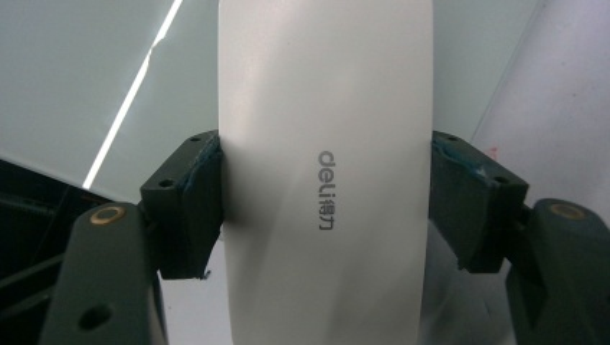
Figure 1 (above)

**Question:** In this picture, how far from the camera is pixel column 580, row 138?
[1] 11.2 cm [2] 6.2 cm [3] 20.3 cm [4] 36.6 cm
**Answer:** 1

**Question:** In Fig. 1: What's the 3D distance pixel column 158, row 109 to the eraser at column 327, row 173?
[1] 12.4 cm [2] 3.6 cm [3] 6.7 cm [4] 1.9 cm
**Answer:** 3

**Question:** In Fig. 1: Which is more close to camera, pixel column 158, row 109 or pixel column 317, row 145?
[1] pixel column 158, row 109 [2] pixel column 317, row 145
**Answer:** 2

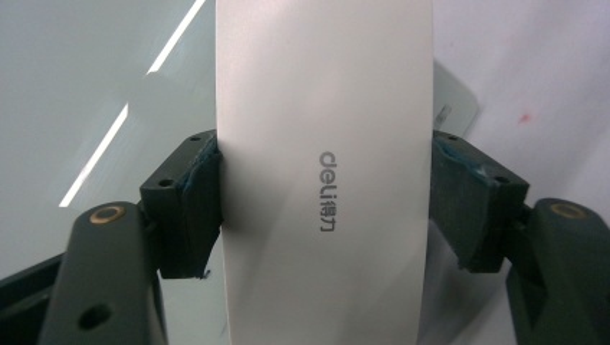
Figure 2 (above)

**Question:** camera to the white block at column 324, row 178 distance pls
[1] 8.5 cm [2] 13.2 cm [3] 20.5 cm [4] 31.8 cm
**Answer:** 1

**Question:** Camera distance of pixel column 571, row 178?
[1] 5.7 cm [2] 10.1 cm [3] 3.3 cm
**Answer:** 2

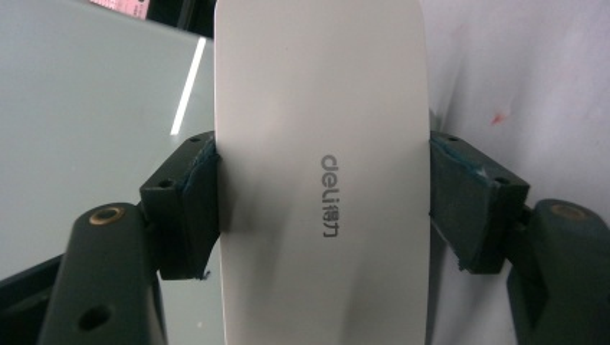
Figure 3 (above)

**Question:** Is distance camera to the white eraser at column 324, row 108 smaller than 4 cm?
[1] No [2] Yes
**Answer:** 1

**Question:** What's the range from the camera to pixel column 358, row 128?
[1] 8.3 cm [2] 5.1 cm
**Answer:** 1

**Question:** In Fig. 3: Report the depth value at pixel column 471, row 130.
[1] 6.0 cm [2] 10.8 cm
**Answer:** 2

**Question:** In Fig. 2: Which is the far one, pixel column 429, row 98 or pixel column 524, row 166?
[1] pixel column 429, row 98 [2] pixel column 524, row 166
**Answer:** 2

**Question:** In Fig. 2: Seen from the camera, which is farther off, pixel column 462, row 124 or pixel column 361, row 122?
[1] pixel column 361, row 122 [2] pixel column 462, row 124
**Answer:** 2

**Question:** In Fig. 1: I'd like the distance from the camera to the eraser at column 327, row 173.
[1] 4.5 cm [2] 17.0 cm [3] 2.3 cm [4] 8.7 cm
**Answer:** 4

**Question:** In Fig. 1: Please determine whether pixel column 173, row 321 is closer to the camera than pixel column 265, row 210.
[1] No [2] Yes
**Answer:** 1

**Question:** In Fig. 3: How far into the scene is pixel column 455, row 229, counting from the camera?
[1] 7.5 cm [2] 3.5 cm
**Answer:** 1

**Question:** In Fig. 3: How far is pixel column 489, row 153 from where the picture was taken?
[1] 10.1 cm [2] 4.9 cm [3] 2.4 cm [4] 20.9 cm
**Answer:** 1

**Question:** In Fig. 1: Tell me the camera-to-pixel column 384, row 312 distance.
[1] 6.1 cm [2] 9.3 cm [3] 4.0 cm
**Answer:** 2

